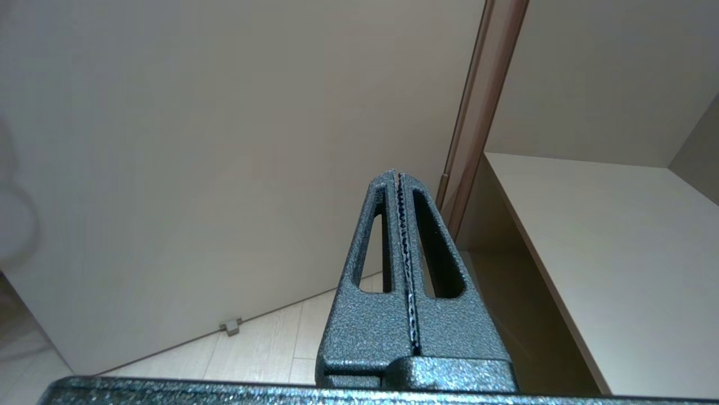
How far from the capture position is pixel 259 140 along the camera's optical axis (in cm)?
68.6

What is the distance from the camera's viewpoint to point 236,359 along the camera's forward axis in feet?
2.89

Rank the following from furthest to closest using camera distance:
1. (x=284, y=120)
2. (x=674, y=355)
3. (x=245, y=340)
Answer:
(x=245, y=340)
(x=284, y=120)
(x=674, y=355)

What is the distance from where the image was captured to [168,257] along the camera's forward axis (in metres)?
0.73

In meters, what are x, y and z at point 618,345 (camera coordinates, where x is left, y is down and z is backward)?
(-0.326, 0.182, -0.450)

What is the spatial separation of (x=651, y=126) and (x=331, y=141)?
74.4 cm

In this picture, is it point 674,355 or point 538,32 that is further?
point 538,32

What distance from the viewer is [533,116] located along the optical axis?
84.9 centimetres

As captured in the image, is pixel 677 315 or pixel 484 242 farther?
pixel 484 242

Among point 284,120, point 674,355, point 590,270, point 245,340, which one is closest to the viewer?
point 674,355

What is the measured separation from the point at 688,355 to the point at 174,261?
33.22 inches

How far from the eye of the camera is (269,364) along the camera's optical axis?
0.88 meters

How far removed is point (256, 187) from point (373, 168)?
27.2 cm

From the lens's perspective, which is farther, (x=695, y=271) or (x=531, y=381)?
(x=531, y=381)

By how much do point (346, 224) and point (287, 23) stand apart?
48.9 centimetres

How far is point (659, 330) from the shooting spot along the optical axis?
1.552 feet

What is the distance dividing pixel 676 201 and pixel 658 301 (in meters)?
0.37

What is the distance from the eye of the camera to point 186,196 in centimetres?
67.9

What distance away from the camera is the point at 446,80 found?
0.81 meters

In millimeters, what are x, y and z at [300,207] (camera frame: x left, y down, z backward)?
(130, 16, -823)

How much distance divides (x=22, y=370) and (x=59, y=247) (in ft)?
1.49

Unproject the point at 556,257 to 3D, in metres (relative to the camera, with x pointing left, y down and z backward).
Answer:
(-0.310, 0.091, -0.566)

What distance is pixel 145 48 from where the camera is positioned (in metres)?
0.52
